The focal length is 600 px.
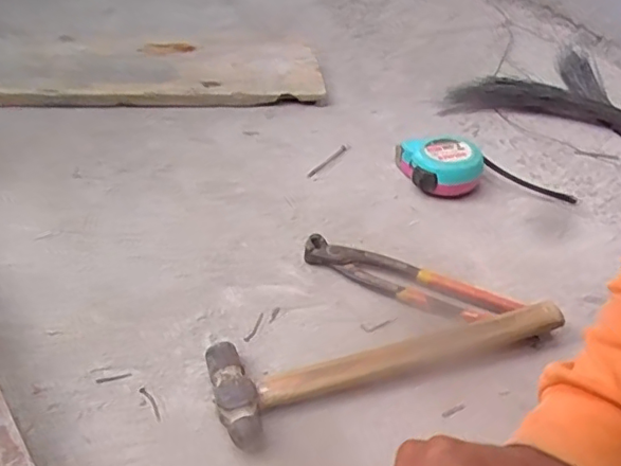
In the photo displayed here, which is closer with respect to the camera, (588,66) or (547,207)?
(547,207)

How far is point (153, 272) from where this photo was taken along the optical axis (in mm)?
561

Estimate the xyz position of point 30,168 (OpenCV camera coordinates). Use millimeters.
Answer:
(-318, -73, 673)

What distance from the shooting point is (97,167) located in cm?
67.5

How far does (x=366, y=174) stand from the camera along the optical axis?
68.7 cm

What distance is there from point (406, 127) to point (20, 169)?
465 mm

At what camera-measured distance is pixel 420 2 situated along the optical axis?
1.06 metres

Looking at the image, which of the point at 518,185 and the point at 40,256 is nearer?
the point at 40,256

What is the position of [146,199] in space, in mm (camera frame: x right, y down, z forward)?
(-175, -36, 638)

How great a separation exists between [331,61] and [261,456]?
583 mm

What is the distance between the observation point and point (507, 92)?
82.6 centimetres

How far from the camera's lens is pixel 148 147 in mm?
698

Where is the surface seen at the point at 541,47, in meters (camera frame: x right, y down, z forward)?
(0.359, -0.290, 0.955)

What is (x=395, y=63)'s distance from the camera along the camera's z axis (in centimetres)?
88.8

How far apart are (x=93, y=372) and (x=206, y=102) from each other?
41.7 centimetres

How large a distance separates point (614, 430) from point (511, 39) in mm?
791

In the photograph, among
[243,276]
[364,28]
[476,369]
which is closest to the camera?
[476,369]

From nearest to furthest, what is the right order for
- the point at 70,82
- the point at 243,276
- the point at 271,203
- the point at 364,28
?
the point at 243,276 < the point at 271,203 < the point at 70,82 < the point at 364,28

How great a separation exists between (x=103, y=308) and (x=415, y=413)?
0.28 m

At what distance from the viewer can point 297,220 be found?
616 millimetres

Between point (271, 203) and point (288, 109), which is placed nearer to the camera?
point (271, 203)

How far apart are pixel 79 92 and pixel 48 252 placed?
0.29 metres

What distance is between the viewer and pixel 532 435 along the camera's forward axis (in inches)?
12.34
